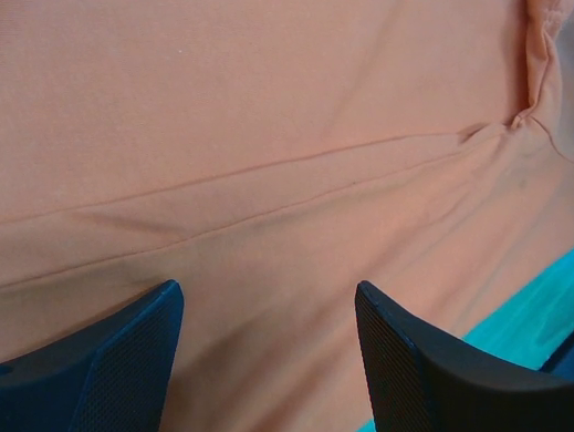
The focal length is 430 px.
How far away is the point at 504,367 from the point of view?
7.8 cm

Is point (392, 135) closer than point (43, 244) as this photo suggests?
No

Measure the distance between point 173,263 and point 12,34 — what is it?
0.085 m

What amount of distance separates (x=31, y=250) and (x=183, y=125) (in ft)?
0.214

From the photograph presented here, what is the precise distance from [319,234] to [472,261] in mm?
115

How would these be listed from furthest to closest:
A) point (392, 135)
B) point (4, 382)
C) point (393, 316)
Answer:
point (392, 135)
point (393, 316)
point (4, 382)

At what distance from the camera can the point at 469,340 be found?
247 mm

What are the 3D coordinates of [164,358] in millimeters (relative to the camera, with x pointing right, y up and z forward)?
(-37, -43, 128)

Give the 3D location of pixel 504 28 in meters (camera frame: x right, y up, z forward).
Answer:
(0.141, 0.121, 0.285)

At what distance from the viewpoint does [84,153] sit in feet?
0.456

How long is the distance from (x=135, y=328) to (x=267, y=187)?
0.086 meters

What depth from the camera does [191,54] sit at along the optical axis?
16.2 cm

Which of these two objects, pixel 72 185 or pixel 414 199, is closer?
pixel 72 185

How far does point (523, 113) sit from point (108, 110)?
250 millimetres

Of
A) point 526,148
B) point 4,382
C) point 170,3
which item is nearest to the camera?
point 4,382

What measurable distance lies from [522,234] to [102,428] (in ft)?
0.918

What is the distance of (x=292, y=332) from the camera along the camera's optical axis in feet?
0.586

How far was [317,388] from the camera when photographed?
7.24 inches

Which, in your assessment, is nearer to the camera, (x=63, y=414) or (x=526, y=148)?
(x=63, y=414)

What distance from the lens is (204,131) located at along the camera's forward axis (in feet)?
0.534

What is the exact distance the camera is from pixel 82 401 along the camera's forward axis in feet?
0.256

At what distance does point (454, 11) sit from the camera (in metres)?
0.257

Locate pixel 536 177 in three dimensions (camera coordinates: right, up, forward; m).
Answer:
(0.170, 0.026, 0.295)
